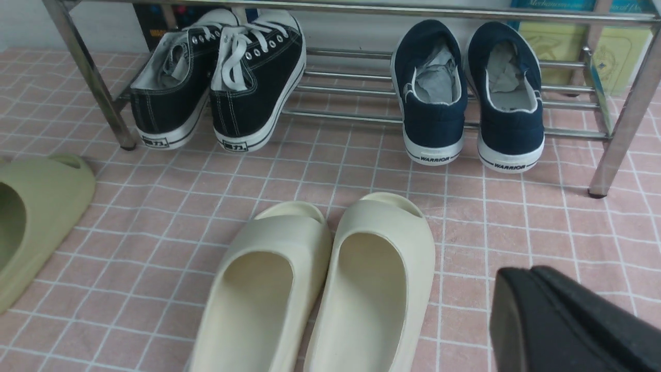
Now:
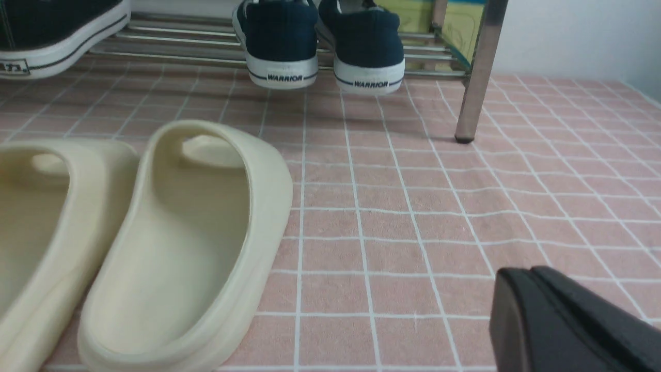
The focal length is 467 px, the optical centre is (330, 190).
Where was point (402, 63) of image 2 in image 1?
[539, 147]
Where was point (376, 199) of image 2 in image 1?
[505, 265]
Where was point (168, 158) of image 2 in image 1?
[348, 244]
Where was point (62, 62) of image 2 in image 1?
[265, 138]
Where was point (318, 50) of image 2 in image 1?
[465, 128]
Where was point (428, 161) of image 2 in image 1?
[557, 221]
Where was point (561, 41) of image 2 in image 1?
out of view
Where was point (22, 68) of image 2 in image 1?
[244, 147]
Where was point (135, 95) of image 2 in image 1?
[309, 131]
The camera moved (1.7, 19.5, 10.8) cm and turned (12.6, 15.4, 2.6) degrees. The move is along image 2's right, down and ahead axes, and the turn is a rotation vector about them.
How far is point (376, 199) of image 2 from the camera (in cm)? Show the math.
In image 1: (505, 265)
Lens distortion: small
Without the rotation = (505, 265) rotated by (-12.6, -15.4, -2.6) degrees = (383, 363)
Shift in y = 363 - 199 = 164 px
Pixels from centre = 363 - 190 = 173 px
Depth = (focal length · move down - pixels from centre · move ahead) / shift = (467 · 19.5 - 173 · 10.8) / 164 = (9106.5 - 1868.4) / 164 = 7238.1 / 164 = 44.1 cm
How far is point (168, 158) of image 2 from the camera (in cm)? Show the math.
In image 1: (348, 244)
Lens distortion: small
Without the rotation = (348, 244) rotated by (-12.6, -15.4, -2.6) degrees = (223, 358)
Shift in y = 358 - 158 = 200 px
Pixels from centre = 358 - 190 = 168 px
Depth = (focal length · move down - pixels from centre · move ahead) / shift = (467 · 19.5 - 168 · 10.8) / 200 = (9106.5 - 1814.4) / 200 = 7292.1 / 200 = 36.5 cm
